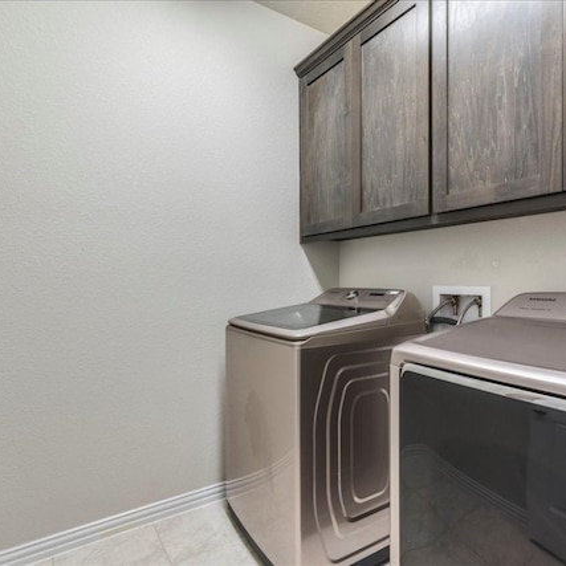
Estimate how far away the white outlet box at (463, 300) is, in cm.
146.7
